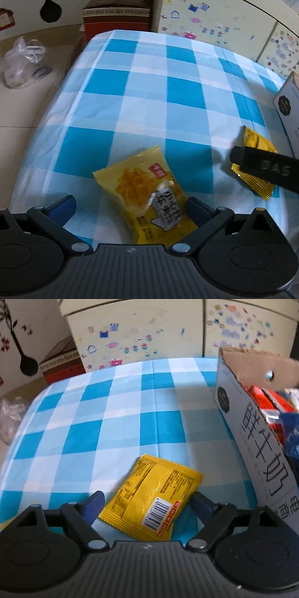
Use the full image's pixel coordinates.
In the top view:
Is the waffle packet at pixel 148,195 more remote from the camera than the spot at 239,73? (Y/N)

N

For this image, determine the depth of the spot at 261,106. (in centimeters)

~24.6 cm

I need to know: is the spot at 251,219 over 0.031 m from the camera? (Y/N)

Y

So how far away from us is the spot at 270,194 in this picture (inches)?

~6.3 in

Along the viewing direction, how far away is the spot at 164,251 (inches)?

~2.3 in

